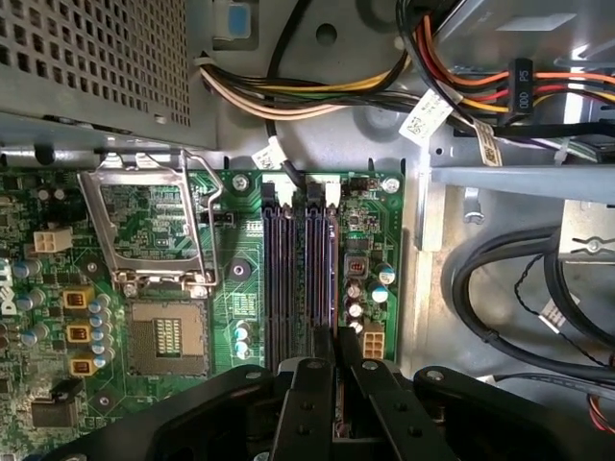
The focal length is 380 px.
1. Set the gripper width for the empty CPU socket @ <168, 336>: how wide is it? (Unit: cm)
about 4.1 cm
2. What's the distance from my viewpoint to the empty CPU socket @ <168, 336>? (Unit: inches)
about 7.8 in
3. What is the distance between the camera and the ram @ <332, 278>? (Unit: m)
about 0.183 m
